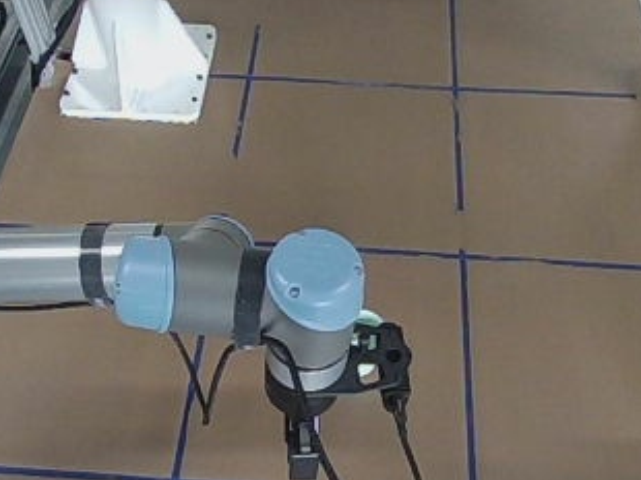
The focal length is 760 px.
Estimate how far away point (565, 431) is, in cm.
106.9
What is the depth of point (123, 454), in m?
1.04
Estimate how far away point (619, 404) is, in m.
1.09
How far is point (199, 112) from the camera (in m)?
1.42
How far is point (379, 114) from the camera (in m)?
1.42
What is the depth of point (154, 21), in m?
1.35
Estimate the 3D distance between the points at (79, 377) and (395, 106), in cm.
75.4
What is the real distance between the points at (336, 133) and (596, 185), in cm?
46.8
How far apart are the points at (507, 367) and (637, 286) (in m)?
0.27
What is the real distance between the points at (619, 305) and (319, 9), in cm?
87.3
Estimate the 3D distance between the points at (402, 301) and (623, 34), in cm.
81.7
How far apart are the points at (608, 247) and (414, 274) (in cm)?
32.9
